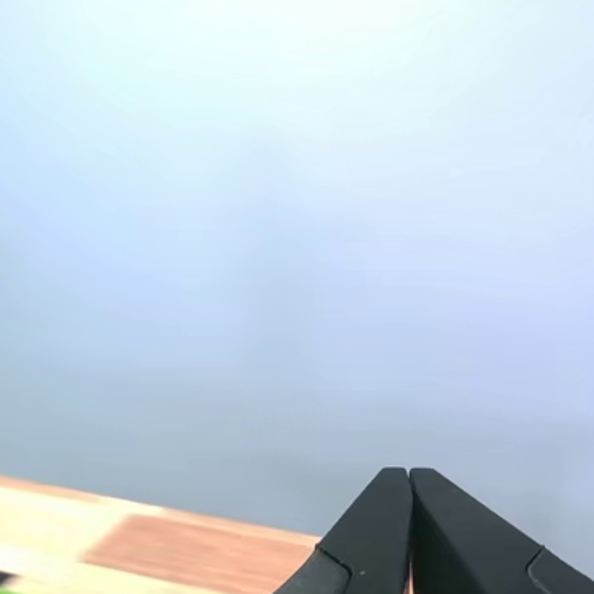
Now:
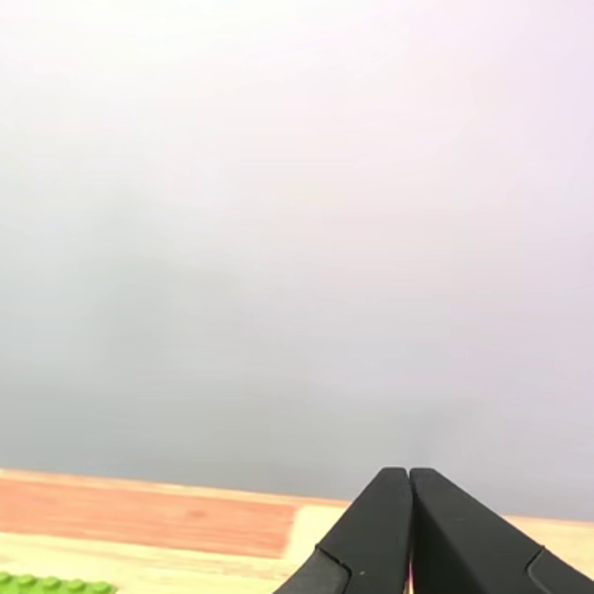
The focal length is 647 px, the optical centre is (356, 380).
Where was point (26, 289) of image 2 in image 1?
[180, 298]
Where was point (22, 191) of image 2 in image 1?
[178, 207]
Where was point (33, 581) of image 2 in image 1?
out of view
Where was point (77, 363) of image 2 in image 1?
[223, 369]
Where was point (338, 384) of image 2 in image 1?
[475, 403]
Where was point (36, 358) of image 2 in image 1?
[187, 362]
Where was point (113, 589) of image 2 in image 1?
out of view
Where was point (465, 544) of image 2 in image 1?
on the gripper
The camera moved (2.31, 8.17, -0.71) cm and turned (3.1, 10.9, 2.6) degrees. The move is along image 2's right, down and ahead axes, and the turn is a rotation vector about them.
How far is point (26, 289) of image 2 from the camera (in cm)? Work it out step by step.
Same point in image 1: (180, 298)
Lens distortion: small
Corrected for the turn = (180, 298) rotated by (-3.1, -10.9, -2.6) degrees = (37, 340)
Disparity in y = 340 - 289 = 51 px
Pixels from centre = 340 - 380 = -40 px
Depth = (focal length · move down - pixels from centre · move ahead) / disparity = (647 · 8.17 - (-40) · (-0.71)) / 51 = (5285.99 - 28.4) / 51 = 5257.59 / 51 = 103.1 cm
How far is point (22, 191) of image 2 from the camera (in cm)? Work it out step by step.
Same point in image 1: (178, 207)
Lens distortion: small
Corrected for the turn = (178, 207) rotated by (-3.1, -10.9, -2.6) degrees = (32, 244)
Disparity in y = 244 - 191 = 53 px
Pixels from centre = 244 - 380 = -136 px
Depth = (focal length · move down - pixels from centre · move ahead) / disparity = (647 · 8.17 - (-136) · (-0.71)) / 53 = (5285.99 - 96.56) / 53 = 5189.43 / 53 = 97.9 cm
